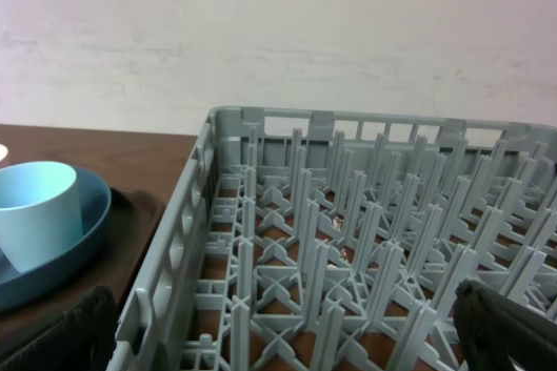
1. Distance of the light-blue cup from the gripper fingertips? I need it in cm. Number only.
25.9
